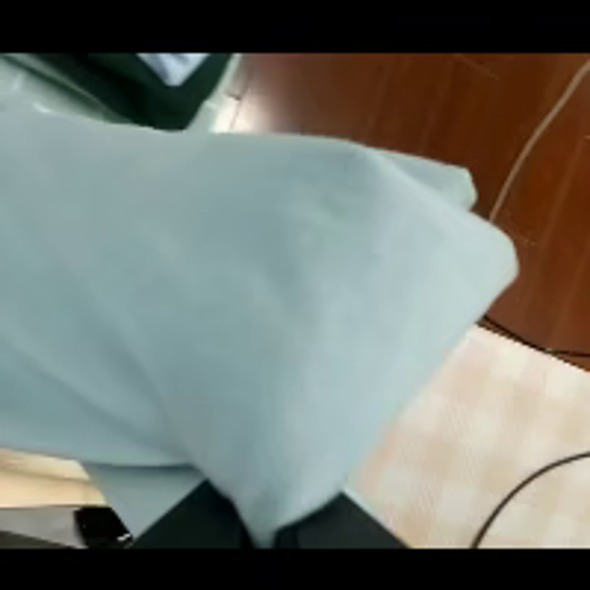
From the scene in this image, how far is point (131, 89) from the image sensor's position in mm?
470

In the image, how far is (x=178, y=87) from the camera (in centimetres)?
48.3

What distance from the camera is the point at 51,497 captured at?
17.52 inches

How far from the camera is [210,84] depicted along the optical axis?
19.59 inches

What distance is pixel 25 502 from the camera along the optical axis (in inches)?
17.21

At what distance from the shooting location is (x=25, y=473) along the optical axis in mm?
435

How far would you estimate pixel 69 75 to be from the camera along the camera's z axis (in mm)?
451
